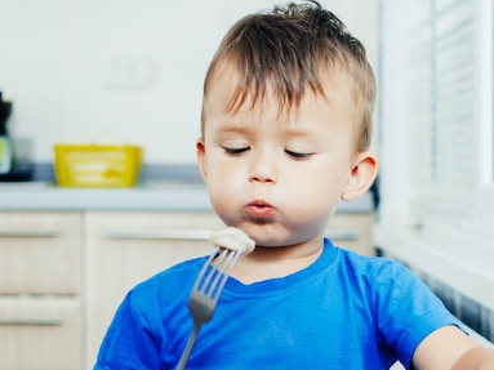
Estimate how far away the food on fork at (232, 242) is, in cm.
95.4
